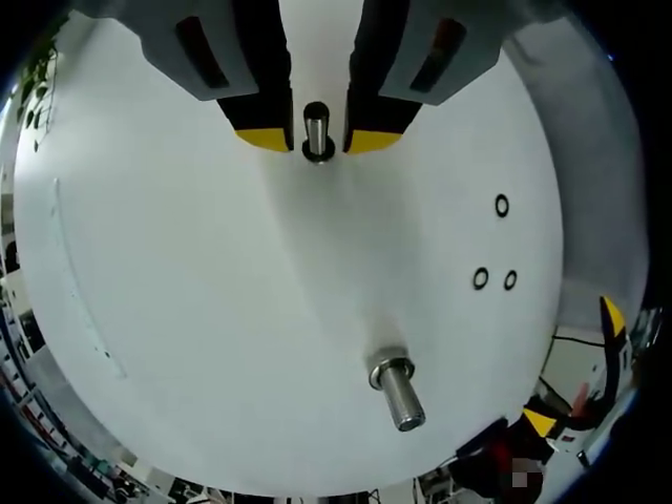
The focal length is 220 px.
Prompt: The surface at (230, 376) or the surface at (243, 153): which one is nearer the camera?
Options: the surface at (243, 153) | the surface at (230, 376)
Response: the surface at (243, 153)

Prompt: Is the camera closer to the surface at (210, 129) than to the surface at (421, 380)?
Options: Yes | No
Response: Yes

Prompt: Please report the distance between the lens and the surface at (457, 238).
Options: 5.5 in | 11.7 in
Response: 5.5 in

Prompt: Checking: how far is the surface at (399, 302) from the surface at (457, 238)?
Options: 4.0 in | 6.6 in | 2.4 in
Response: 2.4 in

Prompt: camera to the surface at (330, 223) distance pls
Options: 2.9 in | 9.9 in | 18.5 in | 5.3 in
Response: 5.3 in

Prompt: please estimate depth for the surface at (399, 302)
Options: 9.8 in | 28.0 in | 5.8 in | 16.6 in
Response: 5.8 in

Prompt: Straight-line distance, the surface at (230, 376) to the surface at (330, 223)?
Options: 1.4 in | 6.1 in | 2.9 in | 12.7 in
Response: 6.1 in

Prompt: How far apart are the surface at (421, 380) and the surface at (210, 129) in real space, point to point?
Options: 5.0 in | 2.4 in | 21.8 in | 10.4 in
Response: 10.4 in

